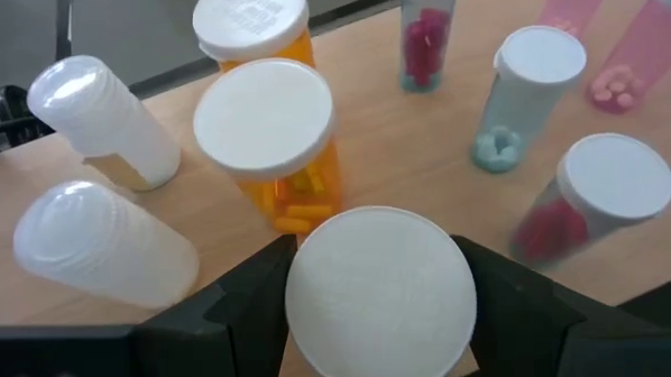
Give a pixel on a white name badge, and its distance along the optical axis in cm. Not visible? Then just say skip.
skip

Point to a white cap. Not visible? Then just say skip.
(382, 251)

